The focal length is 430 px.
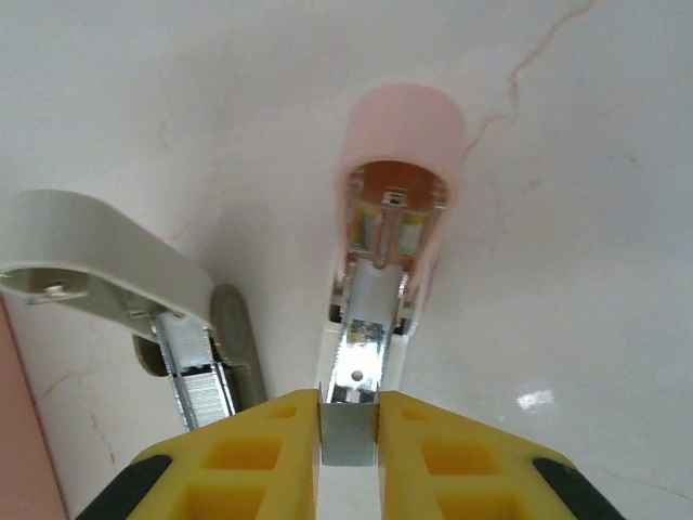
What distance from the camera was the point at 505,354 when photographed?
139mm

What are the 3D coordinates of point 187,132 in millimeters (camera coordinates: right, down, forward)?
(-51, -42, 139)

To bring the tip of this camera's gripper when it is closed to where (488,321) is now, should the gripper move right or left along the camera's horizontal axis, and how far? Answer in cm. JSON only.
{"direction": "right", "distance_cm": 4.6}

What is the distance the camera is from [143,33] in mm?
136

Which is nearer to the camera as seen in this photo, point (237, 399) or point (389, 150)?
point (389, 150)

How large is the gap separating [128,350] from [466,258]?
0.399ft

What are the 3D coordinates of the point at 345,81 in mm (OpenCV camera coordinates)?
(1, -56, 133)

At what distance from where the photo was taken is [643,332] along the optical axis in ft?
0.44

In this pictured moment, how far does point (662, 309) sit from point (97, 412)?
19.7 cm

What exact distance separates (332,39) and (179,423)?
0.462ft

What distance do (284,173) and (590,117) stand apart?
0.10 metres

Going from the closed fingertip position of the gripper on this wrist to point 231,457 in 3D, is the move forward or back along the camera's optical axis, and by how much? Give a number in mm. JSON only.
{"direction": "back", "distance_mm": 23}

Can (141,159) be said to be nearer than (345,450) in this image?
No

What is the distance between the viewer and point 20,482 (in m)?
0.14

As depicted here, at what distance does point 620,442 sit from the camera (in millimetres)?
140

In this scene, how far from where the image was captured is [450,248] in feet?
0.45

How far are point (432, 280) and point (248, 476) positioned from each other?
0.305 feet

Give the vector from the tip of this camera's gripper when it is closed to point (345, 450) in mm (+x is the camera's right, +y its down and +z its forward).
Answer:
(-1, 9, 0)

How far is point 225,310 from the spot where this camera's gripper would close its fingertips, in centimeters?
5.3

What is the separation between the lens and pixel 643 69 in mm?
125

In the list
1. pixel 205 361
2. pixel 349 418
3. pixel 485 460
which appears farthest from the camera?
pixel 205 361

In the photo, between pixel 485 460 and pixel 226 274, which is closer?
pixel 485 460

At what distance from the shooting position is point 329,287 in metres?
0.14

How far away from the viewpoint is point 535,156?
0.13 meters

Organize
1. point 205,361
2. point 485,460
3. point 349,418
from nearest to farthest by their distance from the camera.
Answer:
point 485,460 < point 349,418 < point 205,361

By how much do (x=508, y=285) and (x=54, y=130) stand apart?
16.0 centimetres

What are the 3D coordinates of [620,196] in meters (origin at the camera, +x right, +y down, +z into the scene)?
(0.085, -0.020, 0.130)
